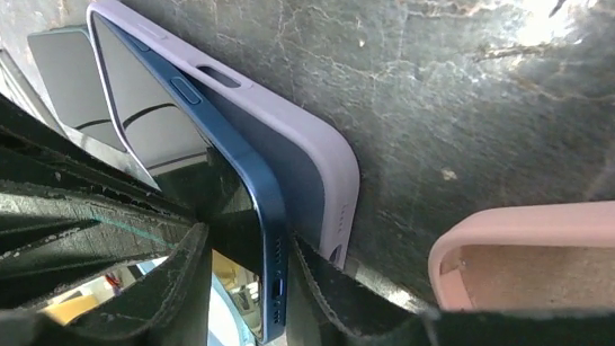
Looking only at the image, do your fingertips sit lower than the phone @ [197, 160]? yes
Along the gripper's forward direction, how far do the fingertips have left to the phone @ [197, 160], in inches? 0.4 inches
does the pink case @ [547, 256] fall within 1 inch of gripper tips no
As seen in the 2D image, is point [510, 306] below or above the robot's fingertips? below
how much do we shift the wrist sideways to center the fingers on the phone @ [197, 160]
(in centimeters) left: 1.6 centimeters
